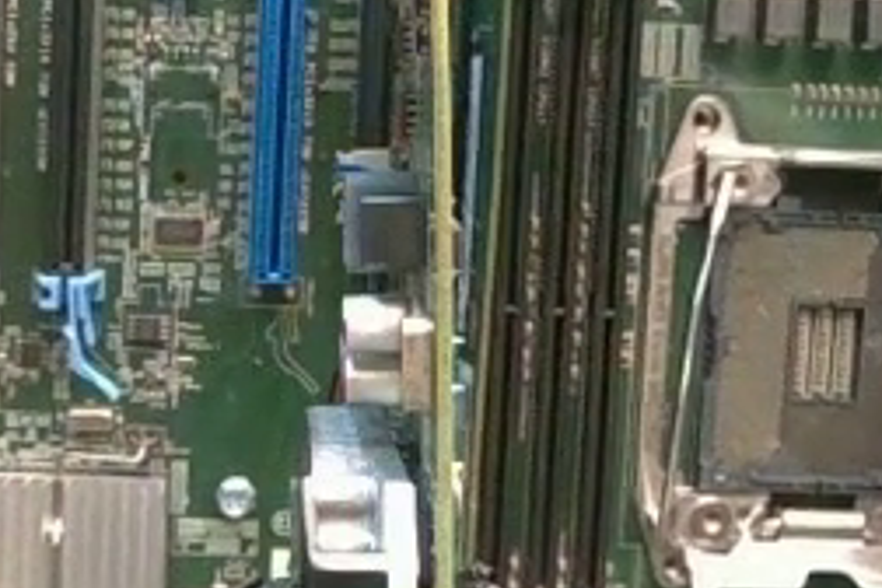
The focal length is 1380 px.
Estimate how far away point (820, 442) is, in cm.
28.6
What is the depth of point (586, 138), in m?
0.28
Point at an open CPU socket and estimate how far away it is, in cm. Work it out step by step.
Position in the image: (834, 316)
Edges: (811, 575), (833, 152)
Size in pixels = √((833 − 811)² + (575 − 152)²) = 424 px
Actual size ≈ 8.7 cm
Depth = focal length × actual size / size in pixels = 1380 × 8.7 / 424 = 28.3 cm
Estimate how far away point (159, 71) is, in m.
0.28
